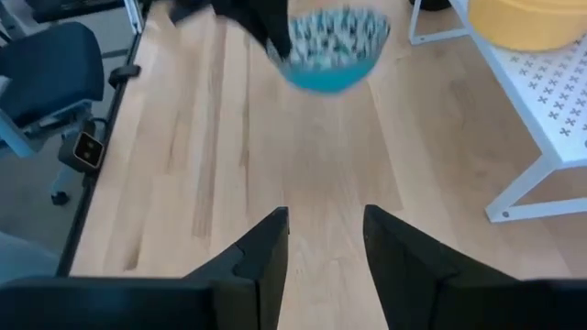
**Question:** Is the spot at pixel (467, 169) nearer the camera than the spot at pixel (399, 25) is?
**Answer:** Yep.

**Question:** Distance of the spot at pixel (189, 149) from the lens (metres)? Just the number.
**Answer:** 0.440

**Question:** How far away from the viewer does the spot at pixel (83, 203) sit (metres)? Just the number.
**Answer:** 0.420

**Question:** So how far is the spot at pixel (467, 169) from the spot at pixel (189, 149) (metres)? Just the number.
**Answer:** 0.376

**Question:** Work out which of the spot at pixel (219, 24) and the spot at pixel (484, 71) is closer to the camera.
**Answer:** spot at pixel (484, 71)

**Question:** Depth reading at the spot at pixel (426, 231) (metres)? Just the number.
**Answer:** 0.330

